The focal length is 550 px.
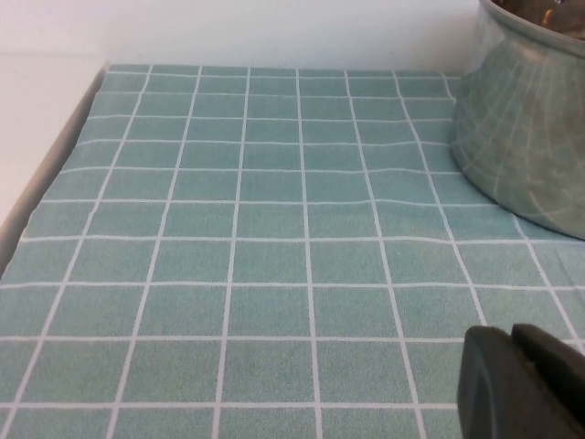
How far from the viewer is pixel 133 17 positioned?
560 millimetres

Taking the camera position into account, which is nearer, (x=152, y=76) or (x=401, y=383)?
(x=401, y=383)

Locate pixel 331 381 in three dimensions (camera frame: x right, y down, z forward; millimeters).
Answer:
(22, 81, 290)

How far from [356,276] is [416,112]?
0.765 feet

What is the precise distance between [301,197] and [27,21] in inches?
14.39

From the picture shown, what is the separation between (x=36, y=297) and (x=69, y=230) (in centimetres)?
6.2

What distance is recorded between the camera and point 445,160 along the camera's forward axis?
0.457 meters

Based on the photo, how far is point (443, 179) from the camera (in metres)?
0.435

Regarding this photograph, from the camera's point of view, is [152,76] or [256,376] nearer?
[256,376]

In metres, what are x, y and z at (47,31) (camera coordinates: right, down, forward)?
(-0.247, -0.201, 0.571)

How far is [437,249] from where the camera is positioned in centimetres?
37.2

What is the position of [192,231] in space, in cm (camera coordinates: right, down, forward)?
(-6.6, 0.3, 37.8)

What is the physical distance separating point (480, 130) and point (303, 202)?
0.443 ft

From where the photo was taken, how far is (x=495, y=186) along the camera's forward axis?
396 millimetres

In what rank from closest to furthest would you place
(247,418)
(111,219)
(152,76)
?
(247,418)
(111,219)
(152,76)

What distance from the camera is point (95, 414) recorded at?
26.9 centimetres

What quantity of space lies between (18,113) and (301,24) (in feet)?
0.912

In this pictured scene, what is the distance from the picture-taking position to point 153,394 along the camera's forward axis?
27.9cm

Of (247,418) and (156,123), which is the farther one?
(156,123)

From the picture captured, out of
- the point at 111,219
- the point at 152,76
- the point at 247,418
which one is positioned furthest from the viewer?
the point at 152,76

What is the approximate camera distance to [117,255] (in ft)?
1.169

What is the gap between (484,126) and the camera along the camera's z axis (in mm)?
385

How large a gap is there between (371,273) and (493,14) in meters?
0.181
